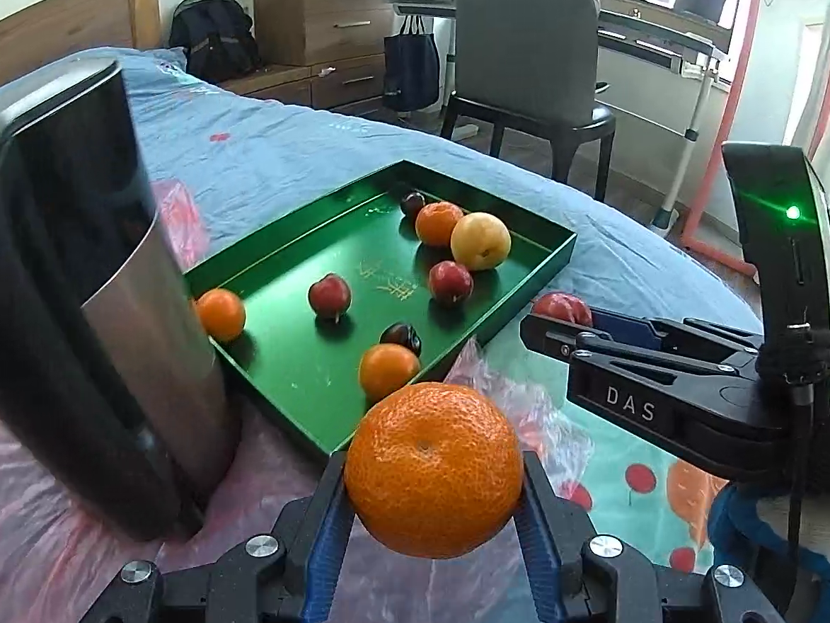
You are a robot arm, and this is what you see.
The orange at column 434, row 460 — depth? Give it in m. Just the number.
0.092
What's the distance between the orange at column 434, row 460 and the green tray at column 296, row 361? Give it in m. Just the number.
0.232
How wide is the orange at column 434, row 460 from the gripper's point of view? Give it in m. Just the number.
0.043
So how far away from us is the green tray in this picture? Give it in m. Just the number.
0.302
